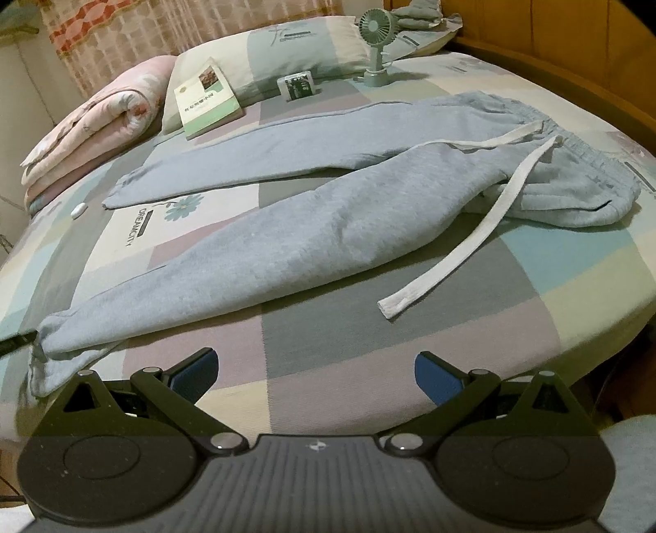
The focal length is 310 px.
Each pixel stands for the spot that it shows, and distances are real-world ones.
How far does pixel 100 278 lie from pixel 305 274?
1.156 ft

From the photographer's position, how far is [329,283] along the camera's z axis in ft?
0.901

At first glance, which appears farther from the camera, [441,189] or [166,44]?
[166,44]

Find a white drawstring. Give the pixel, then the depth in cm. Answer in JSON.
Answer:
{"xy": [463, 246], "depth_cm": 25.7}

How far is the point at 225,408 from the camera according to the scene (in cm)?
22.4

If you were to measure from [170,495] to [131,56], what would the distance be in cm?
273.3

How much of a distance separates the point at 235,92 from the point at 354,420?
2.743 feet

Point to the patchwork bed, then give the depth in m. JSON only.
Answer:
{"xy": [409, 328], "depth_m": 0.229}

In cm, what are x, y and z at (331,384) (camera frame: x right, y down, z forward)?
(0.9, 7.5, 21.8)

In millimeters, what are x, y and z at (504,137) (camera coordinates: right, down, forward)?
(254, -199, 328)

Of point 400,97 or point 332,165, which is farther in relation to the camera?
point 400,97

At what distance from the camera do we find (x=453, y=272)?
250 millimetres

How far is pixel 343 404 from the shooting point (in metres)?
0.207

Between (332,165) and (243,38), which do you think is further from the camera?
(243,38)

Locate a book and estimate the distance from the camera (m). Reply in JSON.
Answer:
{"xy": [207, 99], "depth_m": 0.684}

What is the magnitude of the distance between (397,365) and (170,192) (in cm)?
47.4

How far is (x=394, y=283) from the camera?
0.844 ft

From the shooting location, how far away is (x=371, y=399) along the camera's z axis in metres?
0.204

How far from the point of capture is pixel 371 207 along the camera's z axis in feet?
0.880

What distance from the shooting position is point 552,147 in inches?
10.87
